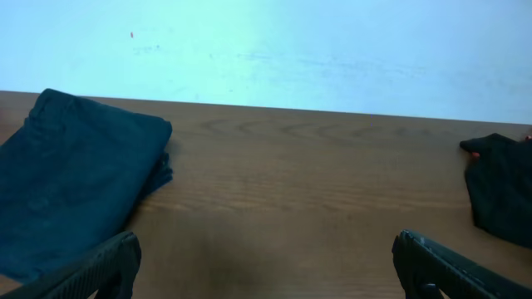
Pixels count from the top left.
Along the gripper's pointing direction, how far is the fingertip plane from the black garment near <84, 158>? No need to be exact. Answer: 29 cm
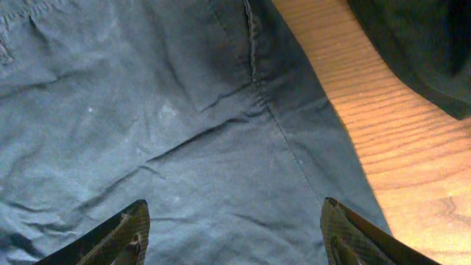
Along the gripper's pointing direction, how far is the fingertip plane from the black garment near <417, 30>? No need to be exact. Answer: 9 cm
